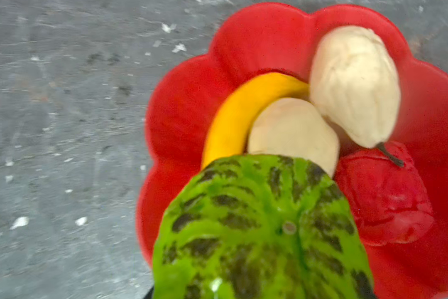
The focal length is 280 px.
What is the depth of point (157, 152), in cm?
20.4
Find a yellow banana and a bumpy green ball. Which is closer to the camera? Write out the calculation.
Yellow banana: at (240, 114), depth ≈ 21.7 cm
Bumpy green ball: at (261, 270), depth ≈ 6.3 cm
Compare the depths: 6.3 < 21.7
Closer: bumpy green ball
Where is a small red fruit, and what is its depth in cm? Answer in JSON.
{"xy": [383, 200], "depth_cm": 18.4}
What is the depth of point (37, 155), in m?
0.252
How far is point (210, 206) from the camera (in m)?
0.075
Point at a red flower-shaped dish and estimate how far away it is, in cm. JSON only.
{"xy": [443, 122], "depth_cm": 21.6}
